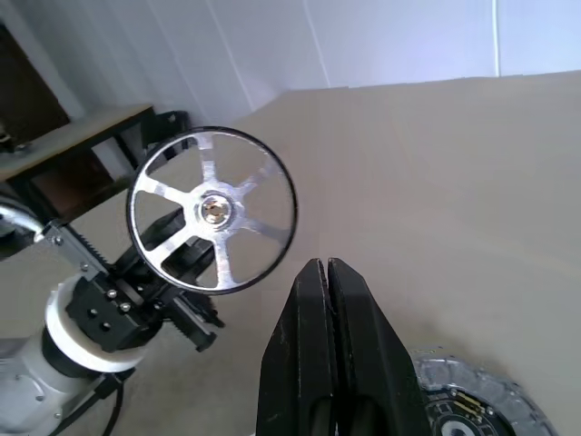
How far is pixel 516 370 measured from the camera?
0.720ft

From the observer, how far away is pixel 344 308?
7.6 cm

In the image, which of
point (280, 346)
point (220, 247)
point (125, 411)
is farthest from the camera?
point (125, 411)

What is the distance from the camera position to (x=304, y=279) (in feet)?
0.29

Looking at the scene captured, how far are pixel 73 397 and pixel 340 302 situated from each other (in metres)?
0.22

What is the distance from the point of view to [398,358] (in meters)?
0.07

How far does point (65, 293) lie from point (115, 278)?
0.04 meters

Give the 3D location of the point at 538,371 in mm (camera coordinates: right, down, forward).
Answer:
(154, 96, 215)

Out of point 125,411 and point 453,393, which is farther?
point 125,411

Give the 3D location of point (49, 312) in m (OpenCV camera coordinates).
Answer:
(-0.133, 0.054, 0.198)

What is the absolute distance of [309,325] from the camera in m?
0.07

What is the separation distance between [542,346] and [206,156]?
0.24 meters

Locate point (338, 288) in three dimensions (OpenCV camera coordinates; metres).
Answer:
(0.012, 0.017, 0.083)

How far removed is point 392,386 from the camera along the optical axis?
0.201 feet

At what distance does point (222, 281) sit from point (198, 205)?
4.1 cm

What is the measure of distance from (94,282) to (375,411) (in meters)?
0.17

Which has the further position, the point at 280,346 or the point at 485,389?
the point at 485,389

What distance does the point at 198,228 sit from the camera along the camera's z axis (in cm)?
17.7

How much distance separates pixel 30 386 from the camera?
20.8cm

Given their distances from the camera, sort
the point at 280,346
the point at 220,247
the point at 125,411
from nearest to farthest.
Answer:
the point at 280,346 < the point at 220,247 < the point at 125,411

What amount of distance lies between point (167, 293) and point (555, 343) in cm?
24.5

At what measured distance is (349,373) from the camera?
6.4cm
